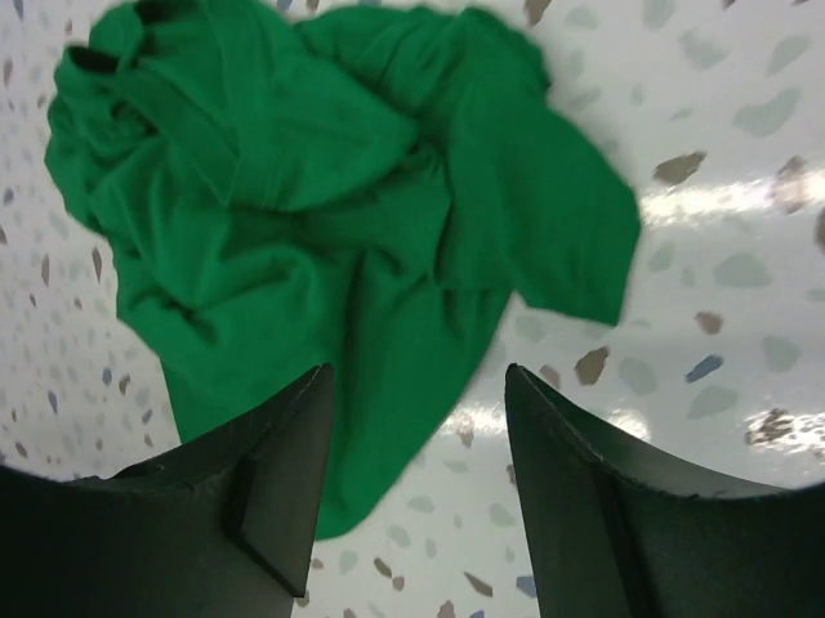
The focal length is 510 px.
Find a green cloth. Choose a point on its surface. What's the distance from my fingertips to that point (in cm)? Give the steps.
Where the fingertips would meet: at (418, 378), depth ≈ 14.9 cm
Green cloth: at (337, 187), depth ≈ 24.9 cm
Ahead = object depth - fingertip depth = 24.9 - 14.9 = 10.0 cm
Right of the fingertips ≈ -4.1 cm
Down from the fingertips ≈ -8.2 cm
Distance = √(ahead² + right² + down²) = √(10.0² + (-4.1)² + (-8.2)²) = 13.6 cm
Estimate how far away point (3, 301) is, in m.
0.464
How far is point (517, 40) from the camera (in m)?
0.220
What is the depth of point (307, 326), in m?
0.248
